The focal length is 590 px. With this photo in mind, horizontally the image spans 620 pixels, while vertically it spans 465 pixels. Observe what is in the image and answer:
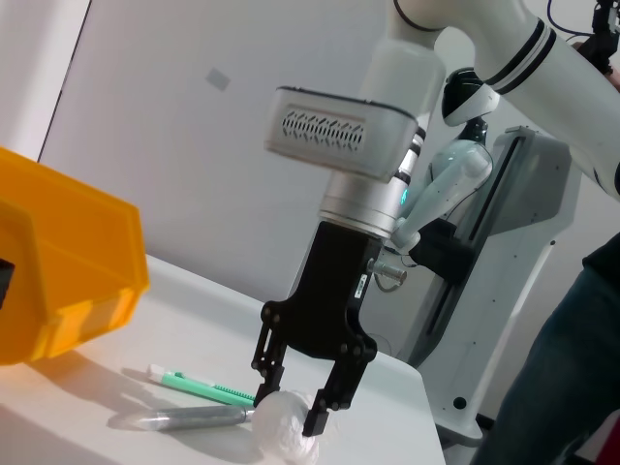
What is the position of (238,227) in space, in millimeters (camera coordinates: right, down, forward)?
(-93, -12, 845)

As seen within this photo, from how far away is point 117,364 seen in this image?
489mm

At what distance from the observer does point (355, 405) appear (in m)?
0.59

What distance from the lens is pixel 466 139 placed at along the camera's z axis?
1992 millimetres

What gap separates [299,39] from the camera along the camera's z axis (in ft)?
2.61

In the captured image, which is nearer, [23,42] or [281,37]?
[23,42]

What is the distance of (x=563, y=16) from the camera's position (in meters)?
2.36

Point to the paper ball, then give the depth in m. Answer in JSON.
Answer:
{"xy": [283, 424], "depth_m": 0.428}

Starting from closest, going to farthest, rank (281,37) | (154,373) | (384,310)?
1. (154,373)
2. (281,37)
3. (384,310)

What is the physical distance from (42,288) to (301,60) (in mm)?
528

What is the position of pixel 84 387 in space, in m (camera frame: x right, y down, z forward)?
(-0.161, 0.112, 0.439)

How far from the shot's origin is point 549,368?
1.42 metres

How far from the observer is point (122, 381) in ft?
1.54

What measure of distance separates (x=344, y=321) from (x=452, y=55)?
1.96 meters

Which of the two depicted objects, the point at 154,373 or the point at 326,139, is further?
the point at 154,373

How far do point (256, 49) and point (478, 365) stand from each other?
151.0 centimetres

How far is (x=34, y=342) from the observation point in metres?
0.39

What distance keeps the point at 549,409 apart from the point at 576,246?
1444 mm
